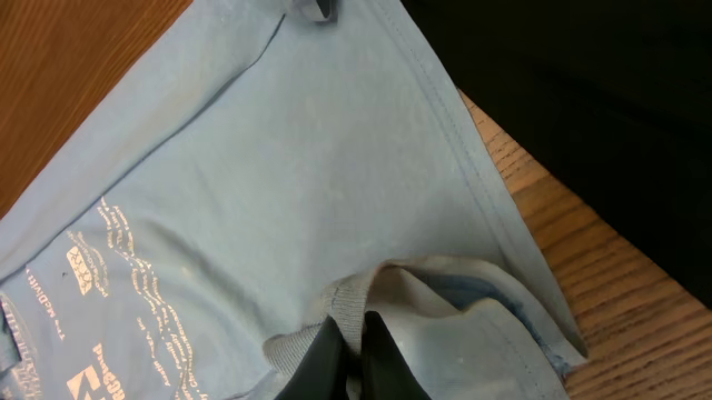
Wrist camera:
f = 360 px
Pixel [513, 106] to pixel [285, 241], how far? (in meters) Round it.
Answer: Taking depth into account, pixel [513, 106] and pixel [285, 241] are 0.14 meters apart.
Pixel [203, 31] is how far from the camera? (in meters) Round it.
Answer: The camera sees pixel [203, 31] at a depth of 0.23 meters.
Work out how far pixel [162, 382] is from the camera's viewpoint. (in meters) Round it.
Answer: The estimated depth of pixel [162, 382] from the camera is 0.26 meters.
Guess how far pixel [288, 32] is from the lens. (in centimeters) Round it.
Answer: Relative to the camera, pixel [288, 32] sits at a depth of 21 centimeters.
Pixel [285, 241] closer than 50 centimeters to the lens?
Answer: yes
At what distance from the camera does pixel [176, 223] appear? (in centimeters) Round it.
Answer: The camera sees pixel [176, 223] at a depth of 25 centimeters.
